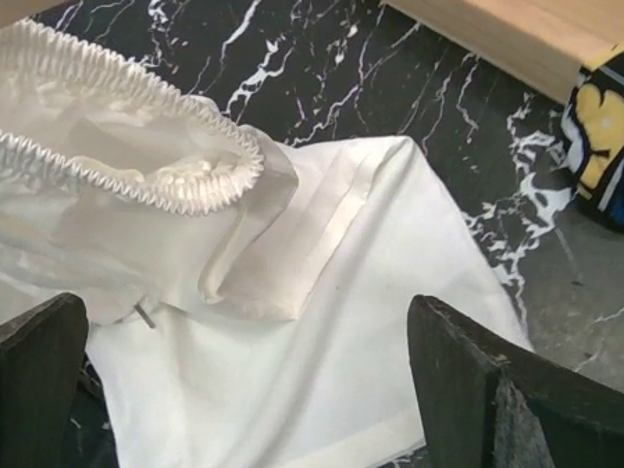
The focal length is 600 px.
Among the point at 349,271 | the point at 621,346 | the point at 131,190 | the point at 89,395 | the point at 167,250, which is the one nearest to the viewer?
the point at 131,190

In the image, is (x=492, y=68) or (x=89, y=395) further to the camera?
(x=89, y=395)

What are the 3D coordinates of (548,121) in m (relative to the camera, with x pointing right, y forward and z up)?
(0.136, 0.356, 0.065)

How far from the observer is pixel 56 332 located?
0.12 meters

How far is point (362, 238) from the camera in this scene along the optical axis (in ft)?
1.21

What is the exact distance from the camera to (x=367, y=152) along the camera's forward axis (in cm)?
37.4

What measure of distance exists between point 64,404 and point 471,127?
304mm

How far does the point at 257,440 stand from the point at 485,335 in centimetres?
24.9

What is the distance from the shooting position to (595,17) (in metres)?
0.36

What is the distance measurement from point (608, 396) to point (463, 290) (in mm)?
258

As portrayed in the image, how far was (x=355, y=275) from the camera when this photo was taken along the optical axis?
0.36 metres

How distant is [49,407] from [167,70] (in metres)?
0.41

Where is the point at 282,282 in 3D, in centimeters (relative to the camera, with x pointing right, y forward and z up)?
(-1.9, 37.6, -3.0)

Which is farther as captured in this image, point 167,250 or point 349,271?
point 349,271

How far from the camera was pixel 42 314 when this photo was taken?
122mm

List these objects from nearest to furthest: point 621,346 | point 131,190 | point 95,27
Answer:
point 131,190
point 621,346
point 95,27

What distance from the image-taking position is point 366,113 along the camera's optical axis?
1.316 feet

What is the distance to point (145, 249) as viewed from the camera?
280mm

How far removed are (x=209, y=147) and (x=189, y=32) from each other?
0.27m

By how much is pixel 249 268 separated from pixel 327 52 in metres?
0.17

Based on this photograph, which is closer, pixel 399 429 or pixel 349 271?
pixel 399 429

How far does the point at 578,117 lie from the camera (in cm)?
31.1

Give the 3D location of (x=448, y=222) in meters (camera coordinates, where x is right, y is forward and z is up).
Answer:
(0.079, 0.356, 0.006)
